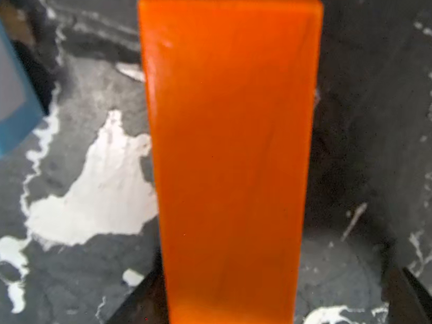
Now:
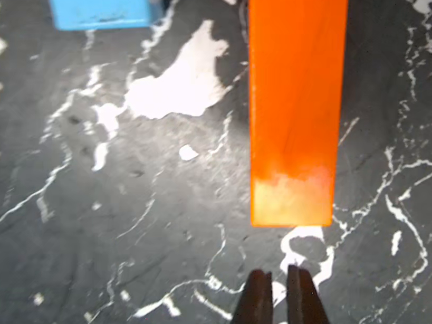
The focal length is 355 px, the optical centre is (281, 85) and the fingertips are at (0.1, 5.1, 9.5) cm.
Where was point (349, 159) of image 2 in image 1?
[356, 256]
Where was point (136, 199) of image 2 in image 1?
out of view
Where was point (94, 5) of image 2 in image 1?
out of view
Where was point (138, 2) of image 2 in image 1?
out of view
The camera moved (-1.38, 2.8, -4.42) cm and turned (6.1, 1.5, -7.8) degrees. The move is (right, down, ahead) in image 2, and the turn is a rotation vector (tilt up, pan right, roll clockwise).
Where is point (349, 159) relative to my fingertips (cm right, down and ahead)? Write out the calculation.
Match in image 1: (356, 256)
Lens distortion: small
With the camera's turn undone = (356, 256) rotated by (-6.1, -1.5, 7.8) degrees = (323, 313)
Shift in y = 313 - 159 = 154 px
Pixels from centre = 313 - 85 = 228 px
Depth = (focal length * move down - pixels from centre * move ahead) / shift = (355 * 2.8 - 228 * (-4.42)) / 154 = (994 - (-1007.76)) / 154 = 2001.76 / 154 = 13.0 cm
Right of the camera ≈ 2.5 cm
Down from the camera ≈ 2.5 cm
From the fingertips = (right, down, depth) - fingertips = (2.5, 2.5, 13.0) - (0.1, 5.1, 9.5) = (2.4, -2.6, 3.5) cm
Between the fingers? no
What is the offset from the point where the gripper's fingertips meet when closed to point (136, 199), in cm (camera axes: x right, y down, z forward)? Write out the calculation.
Match in image 1: out of view, so can't triangulate
Estimated depth ≈ 13.8 cm
Right of the camera ≈ -5.6 cm
Down from the camera ≈ 4.1 cm
From the fingertips = (right, down, depth) - fingertips = (-5.6, 4.1, 13.8) - (0.1, 5.1, 9.5) = (-5.7, -1.0, 4.3) cm
Between the fingers? no
